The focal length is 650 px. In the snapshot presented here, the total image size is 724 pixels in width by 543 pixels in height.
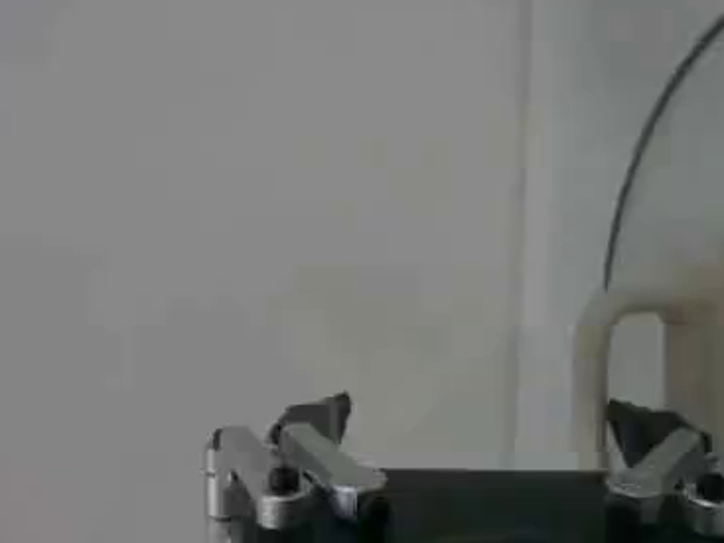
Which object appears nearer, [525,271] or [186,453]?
[525,271]

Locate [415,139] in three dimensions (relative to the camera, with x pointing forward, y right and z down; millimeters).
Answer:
(527, 45, -108)

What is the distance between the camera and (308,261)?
0.55 m

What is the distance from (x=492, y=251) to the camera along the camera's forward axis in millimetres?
540

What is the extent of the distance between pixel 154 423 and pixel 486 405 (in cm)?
27.7

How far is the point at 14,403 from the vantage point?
56.5 cm

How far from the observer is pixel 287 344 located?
0.56 m

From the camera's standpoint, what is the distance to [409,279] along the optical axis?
546 mm

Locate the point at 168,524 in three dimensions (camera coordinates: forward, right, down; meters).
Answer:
(0.583, -0.160, 0.213)

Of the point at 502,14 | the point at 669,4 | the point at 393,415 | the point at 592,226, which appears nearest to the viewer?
the point at 669,4

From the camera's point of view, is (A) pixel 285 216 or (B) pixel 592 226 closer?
(B) pixel 592 226

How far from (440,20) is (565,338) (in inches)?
10.65

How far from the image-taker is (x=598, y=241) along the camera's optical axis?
37.1cm

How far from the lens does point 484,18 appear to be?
51.2cm

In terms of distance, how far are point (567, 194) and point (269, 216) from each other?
240 millimetres

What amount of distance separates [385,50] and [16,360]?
1.261ft

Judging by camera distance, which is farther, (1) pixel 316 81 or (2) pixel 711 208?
(1) pixel 316 81

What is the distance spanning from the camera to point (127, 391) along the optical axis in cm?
56.3

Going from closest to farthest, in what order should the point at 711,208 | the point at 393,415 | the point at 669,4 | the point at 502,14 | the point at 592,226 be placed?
the point at 711,208
the point at 669,4
the point at 592,226
the point at 502,14
the point at 393,415

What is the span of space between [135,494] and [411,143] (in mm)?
372

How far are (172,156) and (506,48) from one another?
280 millimetres

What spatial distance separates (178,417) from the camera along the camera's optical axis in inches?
22.32

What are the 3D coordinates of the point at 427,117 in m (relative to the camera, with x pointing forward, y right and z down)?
(0.524, 0.054, -0.126)
